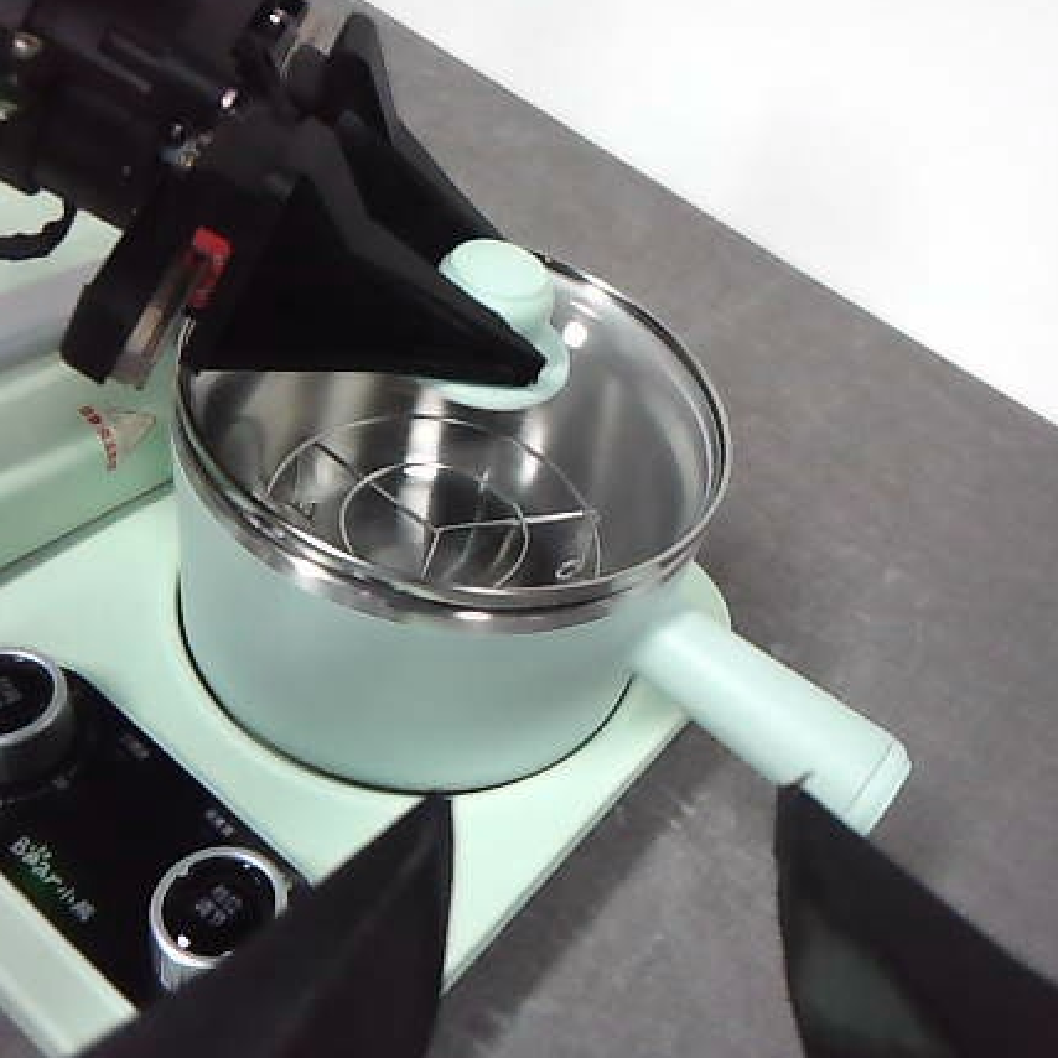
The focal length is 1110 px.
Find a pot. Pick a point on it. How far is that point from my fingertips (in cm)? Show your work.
Where the fingertips would meet: at (620, 826), depth ≈ 12.3 cm
Pot: at (469, 625), depth ≈ 27.4 cm
Ahead = object depth - fingertip depth = 27.4 - 12.3 = 15.1 cm
Right of the fingertips ≈ -3.6 cm
Down from the fingertips ≈ -1.3 cm
Distance = √(ahead² + right² + down²) = √(15.1² + (-3.6)² + (-1.3)²) = 15.6 cm
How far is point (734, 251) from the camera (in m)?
0.70
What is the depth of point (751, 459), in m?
0.57
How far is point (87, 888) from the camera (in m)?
0.29
